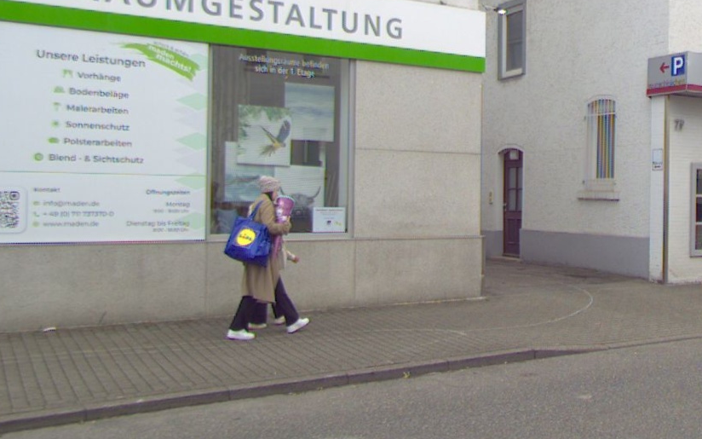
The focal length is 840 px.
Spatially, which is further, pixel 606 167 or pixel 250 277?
pixel 606 167

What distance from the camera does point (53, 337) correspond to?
348 inches

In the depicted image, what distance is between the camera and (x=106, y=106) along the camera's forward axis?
9.67 metres

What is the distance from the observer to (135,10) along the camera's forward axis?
974 cm

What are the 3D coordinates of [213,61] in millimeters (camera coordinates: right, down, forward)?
(-1702, -1957, 11349)

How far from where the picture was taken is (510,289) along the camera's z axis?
11.4 metres

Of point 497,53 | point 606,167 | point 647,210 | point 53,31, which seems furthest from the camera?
point 497,53

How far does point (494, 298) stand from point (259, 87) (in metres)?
8.97

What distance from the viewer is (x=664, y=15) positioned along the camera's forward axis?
12797mm

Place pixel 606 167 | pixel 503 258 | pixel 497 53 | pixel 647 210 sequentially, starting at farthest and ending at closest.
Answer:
pixel 497 53
pixel 503 258
pixel 606 167
pixel 647 210

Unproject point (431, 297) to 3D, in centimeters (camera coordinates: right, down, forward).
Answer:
(106, 97, 1091)

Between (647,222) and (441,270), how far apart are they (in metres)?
4.04

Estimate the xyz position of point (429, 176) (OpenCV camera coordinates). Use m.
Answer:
(1.06, -0.56, 11.18)

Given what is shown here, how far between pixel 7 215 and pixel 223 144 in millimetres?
2428

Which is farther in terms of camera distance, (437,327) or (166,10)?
(166,10)

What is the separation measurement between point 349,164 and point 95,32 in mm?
3144

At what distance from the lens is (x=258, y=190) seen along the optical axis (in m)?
9.02

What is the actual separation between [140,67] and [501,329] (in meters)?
4.82

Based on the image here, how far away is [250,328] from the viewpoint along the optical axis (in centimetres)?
896

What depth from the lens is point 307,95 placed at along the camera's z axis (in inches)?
434

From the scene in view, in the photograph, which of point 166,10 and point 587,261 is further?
point 587,261

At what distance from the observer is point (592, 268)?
13796 millimetres

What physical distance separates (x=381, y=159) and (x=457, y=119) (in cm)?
123
